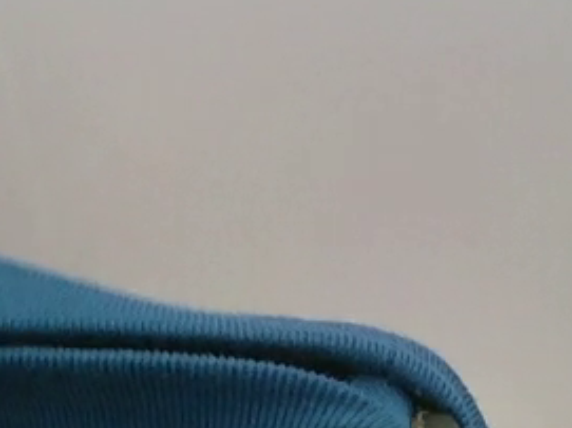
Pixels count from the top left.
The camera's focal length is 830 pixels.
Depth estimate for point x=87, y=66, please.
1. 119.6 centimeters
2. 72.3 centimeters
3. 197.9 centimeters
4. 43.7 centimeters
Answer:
2
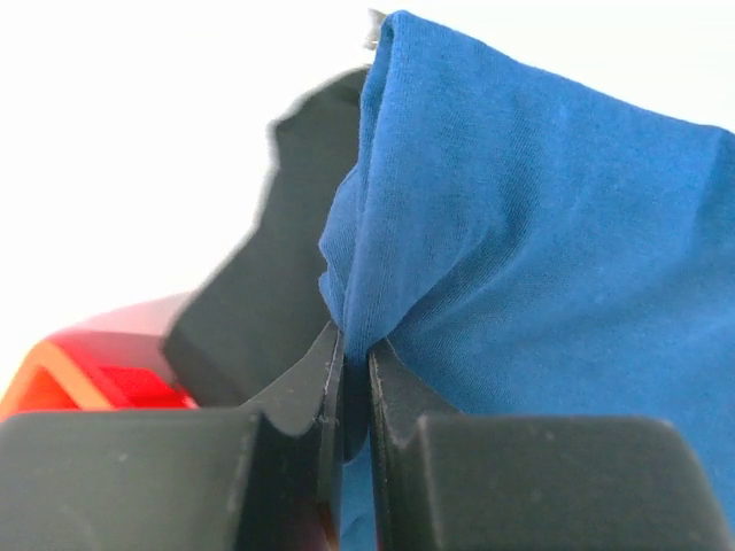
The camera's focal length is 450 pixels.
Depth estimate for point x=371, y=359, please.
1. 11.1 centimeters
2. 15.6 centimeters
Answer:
1
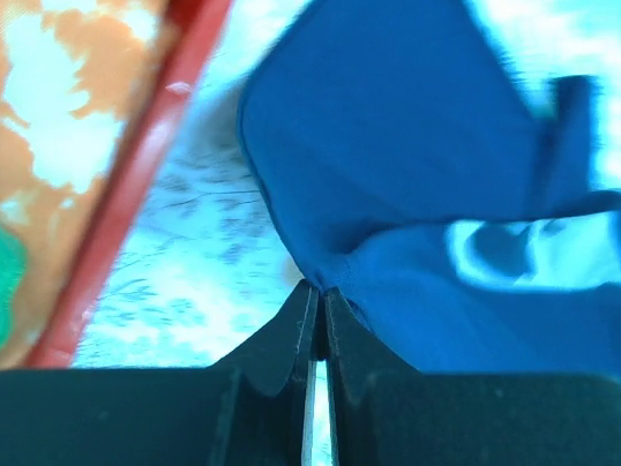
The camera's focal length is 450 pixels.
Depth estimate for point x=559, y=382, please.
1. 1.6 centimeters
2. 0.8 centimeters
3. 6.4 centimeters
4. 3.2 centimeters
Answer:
4
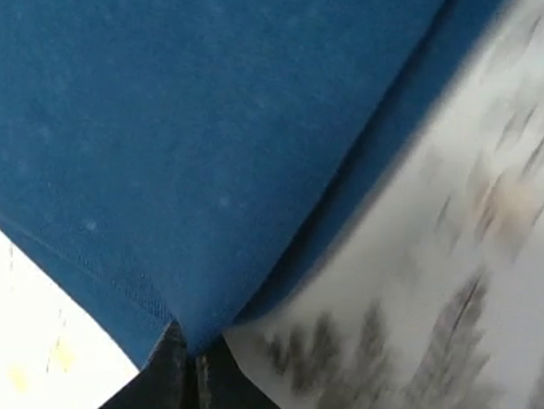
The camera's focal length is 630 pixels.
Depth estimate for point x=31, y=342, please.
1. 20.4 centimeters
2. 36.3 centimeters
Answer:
1
